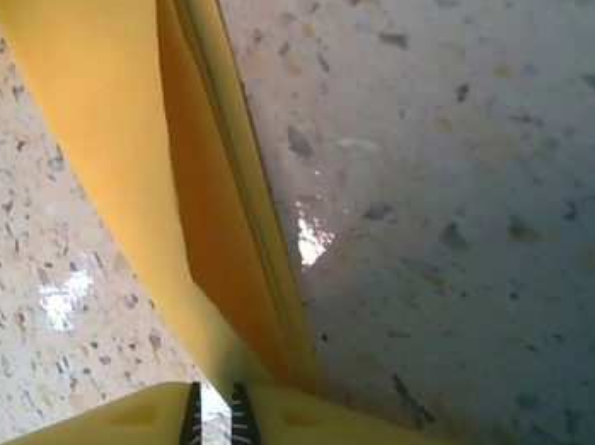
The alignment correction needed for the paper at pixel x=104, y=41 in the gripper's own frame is 1 inch left and 2 inches up.
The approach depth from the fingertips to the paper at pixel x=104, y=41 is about 1 inch.
